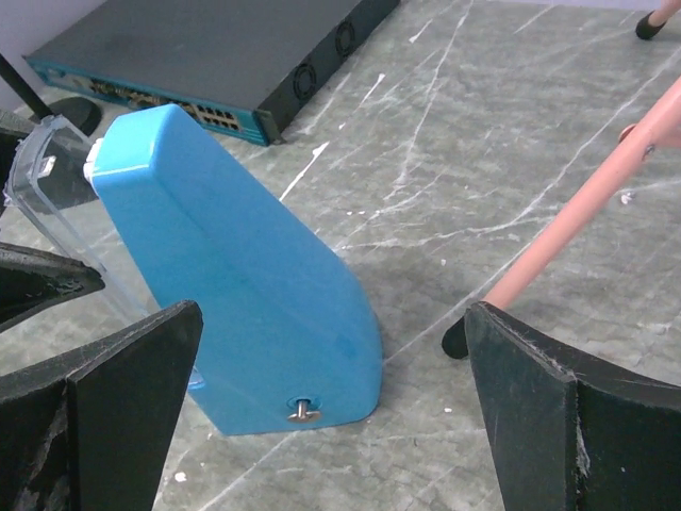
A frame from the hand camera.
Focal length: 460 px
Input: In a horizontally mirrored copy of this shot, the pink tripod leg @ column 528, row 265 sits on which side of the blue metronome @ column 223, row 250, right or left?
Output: left
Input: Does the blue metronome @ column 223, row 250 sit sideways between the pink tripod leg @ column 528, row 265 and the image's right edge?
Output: no
